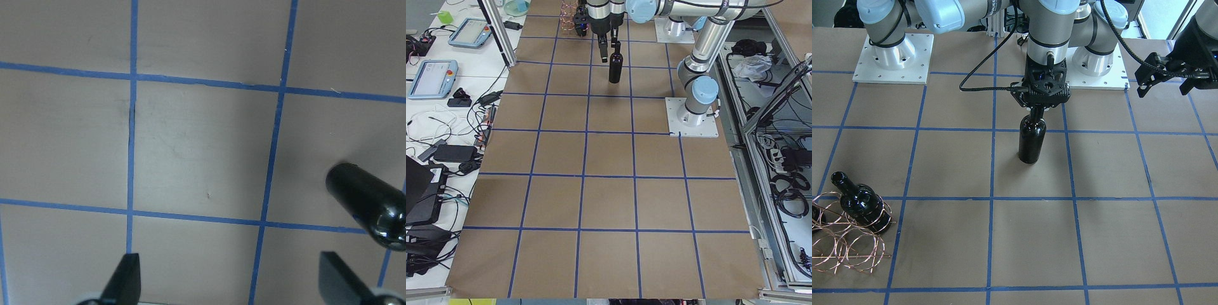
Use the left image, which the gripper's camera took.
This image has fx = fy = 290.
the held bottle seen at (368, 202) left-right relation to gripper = right
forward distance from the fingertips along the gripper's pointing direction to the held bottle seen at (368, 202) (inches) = 9
